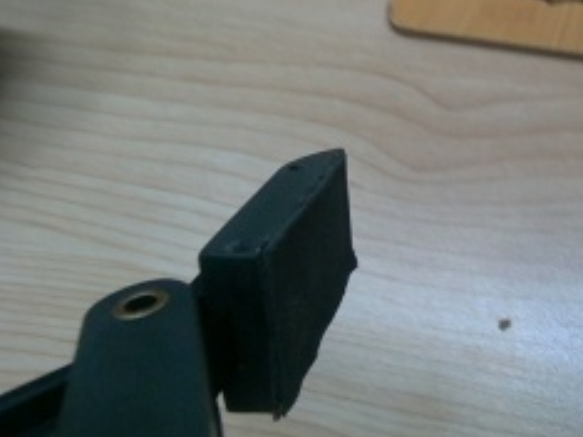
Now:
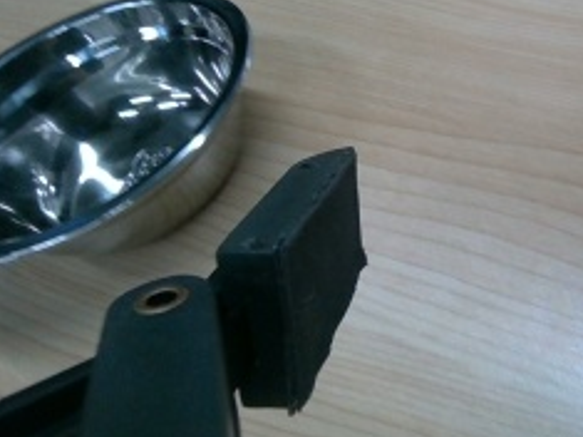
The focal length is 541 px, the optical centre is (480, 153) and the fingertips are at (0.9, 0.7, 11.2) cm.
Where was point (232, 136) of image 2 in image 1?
out of view
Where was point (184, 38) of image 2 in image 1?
out of view
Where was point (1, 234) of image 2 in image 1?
out of view
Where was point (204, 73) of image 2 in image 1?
out of view
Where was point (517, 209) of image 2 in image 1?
[274, 126]
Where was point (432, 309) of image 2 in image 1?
[171, 229]
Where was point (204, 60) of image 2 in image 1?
out of view
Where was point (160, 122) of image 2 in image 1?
out of view
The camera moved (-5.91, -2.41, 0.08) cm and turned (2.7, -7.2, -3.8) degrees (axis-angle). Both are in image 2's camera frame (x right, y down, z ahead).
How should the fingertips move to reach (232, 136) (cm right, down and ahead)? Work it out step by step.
Same point in image 1: out of view, so can't triangulate
Depth by eye ≈ 21.2 cm
Right of the camera = (x − centre x) × depth ÷ focal length = (232 − 480) × 21.2 ÷ 541 = -9.7 cm
Down from the camera = (y − centre y) × depth ÷ focal length = (136 − 153) × 21.2 ÷ 541 = -0.7 cm
From the fingertips = (right, down, depth) − fingertips = (-9.7, -0.7, 21.2) − (0.9, 0.7, 11.2) = (-10.6, -1.4, 10.0) cm
Between the fingers? no
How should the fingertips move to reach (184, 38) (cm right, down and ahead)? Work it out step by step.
Same point in image 1: out of view, so can't triangulate
Depth by eye ≈ 24.1 cm
Right of the camera = (x − centre x) × depth ÷ focal length = (184 − 480) × 24.1 ÷ 541 = -13.2 cm
Down from the camera = (y − centre y) × depth ÷ focal length = (38 − 153) × 24.1 ÷ 541 = -5.1 cm
From the fingertips = (right, down, depth) − fingertips = (-13.2, -5.1, 24.1) − (0.9, 0.7, 11.2) = (-14.1, -5.8, 12.9) cm
Between the fingers? no
